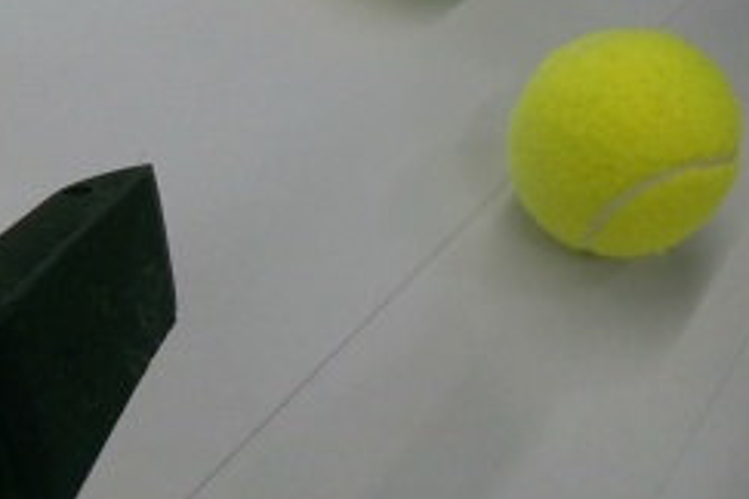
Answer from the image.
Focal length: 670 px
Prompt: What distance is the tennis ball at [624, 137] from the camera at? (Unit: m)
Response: 0.171 m

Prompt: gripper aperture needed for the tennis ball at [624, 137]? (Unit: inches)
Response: 2.4 in

